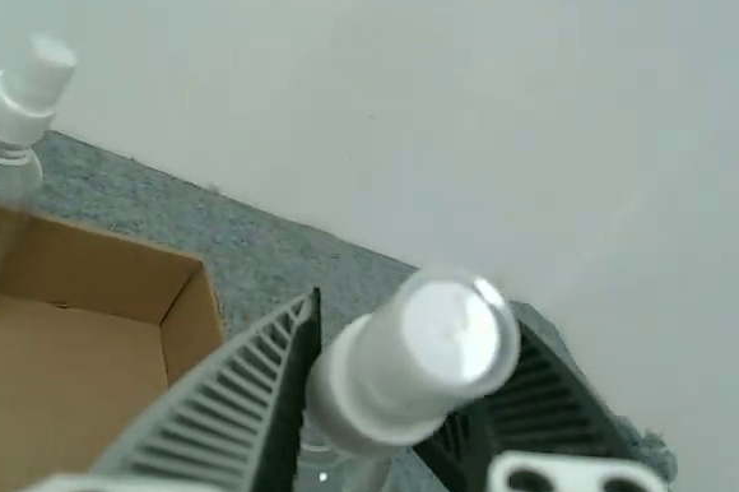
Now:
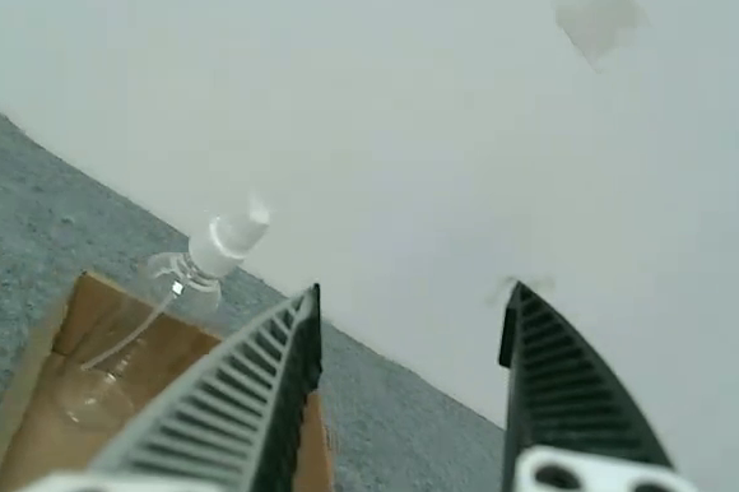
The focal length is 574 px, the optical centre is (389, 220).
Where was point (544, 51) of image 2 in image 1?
out of view
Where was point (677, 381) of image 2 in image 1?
[581, 187]
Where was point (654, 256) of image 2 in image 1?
[545, 66]
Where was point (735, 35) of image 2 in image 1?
out of view
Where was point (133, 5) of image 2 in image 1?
out of view
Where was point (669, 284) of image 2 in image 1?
[563, 92]
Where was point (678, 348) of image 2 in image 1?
[578, 155]
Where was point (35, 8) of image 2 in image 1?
out of view
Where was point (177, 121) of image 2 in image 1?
out of view
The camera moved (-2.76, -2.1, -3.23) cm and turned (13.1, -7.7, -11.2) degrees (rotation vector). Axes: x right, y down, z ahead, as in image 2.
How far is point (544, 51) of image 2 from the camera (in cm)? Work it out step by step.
In image 1: out of view, so can't triangulate
Depth ≈ 50.7 cm
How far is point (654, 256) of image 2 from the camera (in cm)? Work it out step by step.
In image 1: (545, 66)
Lens distortion: small
Without the rotation = (545, 66) rotated by (-13.1, 7.7, 11.2) degrees = (641, 237)
Disparity in y = 237 - 256 = -19 px
Pixels from centre = 237 - 220 = 17 px
Depth = (focal length · move down - pixels from centre · move ahead) / disparity = (574 · (-2.1) - 17 · (-3.23)) / (-19) = (-1205.4 - (-54.91)) / (-19) = -1150.49 / (-19) = 60.6 cm
